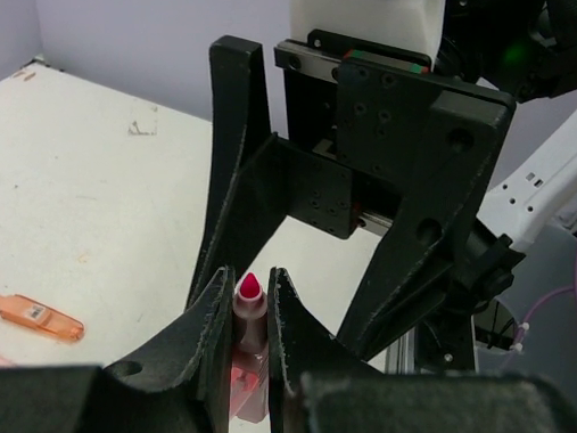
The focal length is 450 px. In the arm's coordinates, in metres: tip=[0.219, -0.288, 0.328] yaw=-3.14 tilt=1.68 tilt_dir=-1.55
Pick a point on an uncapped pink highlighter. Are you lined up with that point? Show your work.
Uncapped pink highlighter: pixel (249, 320)
Where the gripper would land if lowered vertically: below the picture
Gap right in the picture ≈ -0.004 m
Gap up in the picture ≈ -0.025 m (measured parallel to the ground, though from here the point appears above the landing spot)
Picture right, in the arm's axes = (cos(yaw), sin(yaw)) = (cos(-3.14), sin(-3.14)) = (-1.000, -0.002)
Picture up, in the arm's axes = (-sin(yaw), cos(yaw)) = (0.002, -1.000)
Move = gap right · picture right + gap up · picture up = -0.004 · (-1.000, -0.002) + (-0.025) · (0.002, -1.000) = (0.004, 0.025) m
Goal = tip + move = (0.219, -0.288) + (0.004, 0.025) = (0.223, -0.263) m
Distance to move = √(0.004² + 0.025²) = 0.025 m
Lined up (within 0.02 m)? 0.025 ≥ 0.02, so no
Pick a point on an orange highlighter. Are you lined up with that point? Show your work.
Orange highlighter: pixel (31, 315)
Where the gripper would land if lowered vertically: below the picture
Gap right in the picture ≈ -0.195 m
Gap up in the picture ≈ 0.160 m
Picture right, in the arm's axes = (cos(yaw), sin(yaw)) = (cos(-3.14), sin(-3.14)) = (-1.000, -0.002)
Picture up, in the arm's axes = (-sin(yaw), cos(yaw)) = (0.002, -1.000)
Move = gap right · picture right + gap up · picture up = -0.195 · (-1.000, -0.002) + 0.160 · (0.002, -1.000) = (0.195, -0.160) m
Goal = tip + move = (0.219, -0.288) + (0.195, -0.160) = (0.414, -0.448) m
Distance to move = √(0.195² + (-0.160)²) = 0.252 m
Lined up (within 0.02 m)? 0.252 ≥ 0.02, so no
